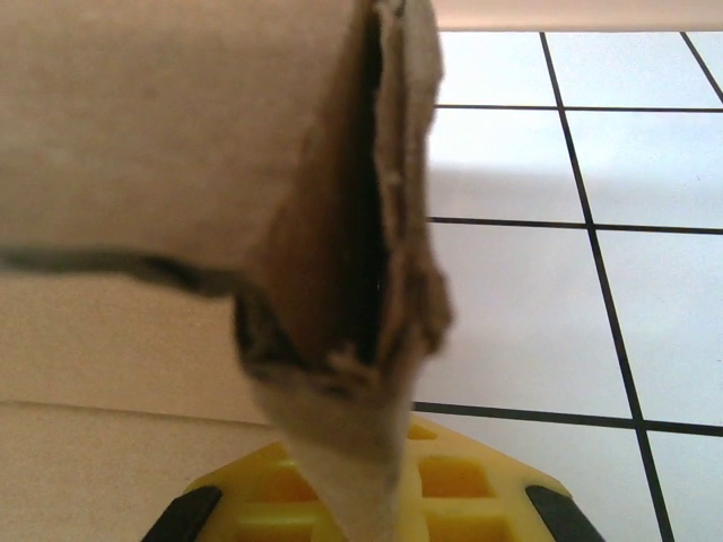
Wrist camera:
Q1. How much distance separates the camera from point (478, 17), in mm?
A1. 361 millimeters.

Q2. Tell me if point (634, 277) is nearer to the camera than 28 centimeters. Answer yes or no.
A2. Yes.

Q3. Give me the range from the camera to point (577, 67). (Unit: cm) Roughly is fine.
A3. 31 centimeters.

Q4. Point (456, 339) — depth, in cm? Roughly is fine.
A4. 19 centimeters.

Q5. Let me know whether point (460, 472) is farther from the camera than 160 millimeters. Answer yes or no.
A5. No.

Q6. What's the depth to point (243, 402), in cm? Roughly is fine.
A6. 18 centimeters.

